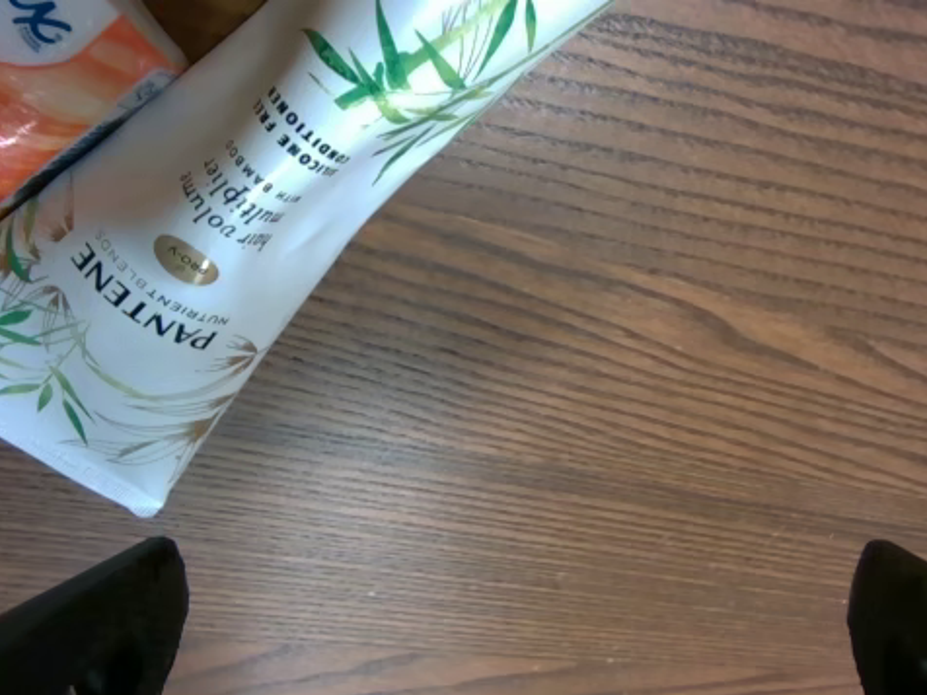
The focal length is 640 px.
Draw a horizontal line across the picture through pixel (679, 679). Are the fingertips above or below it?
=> Above
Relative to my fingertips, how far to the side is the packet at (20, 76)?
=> Left by 8.9 centimeters
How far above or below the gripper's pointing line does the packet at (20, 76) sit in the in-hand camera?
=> Up by 6.7 centimeters
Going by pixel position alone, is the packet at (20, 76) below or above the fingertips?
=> Above
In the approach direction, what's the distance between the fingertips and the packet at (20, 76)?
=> About 5.4 centimeters
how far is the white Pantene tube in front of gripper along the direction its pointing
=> About 4.9 centimeters
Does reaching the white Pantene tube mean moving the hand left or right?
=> Left
